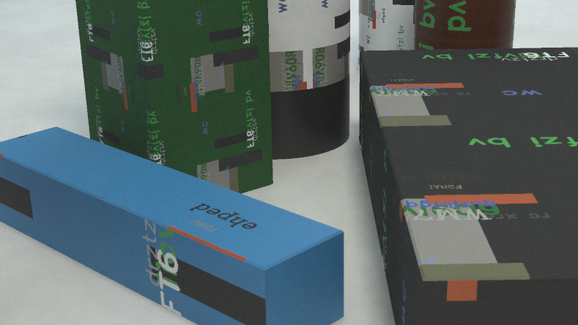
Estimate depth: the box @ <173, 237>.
33.8 cm.
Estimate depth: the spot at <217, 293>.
32.8 cm.
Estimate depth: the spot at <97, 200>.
37.0 cm.
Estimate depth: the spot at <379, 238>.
40.7 cm.
